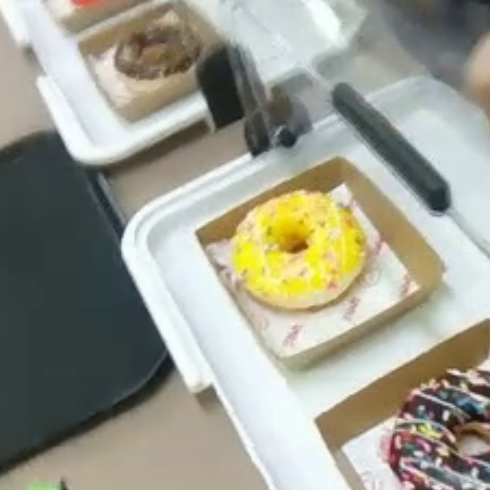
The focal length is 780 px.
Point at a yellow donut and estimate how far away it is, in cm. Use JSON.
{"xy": [298, 248], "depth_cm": 55.4}
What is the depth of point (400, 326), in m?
0.51
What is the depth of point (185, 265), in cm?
58.4
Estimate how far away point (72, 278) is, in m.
0.62
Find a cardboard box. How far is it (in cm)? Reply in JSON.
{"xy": [330, 174], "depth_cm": 58.9}
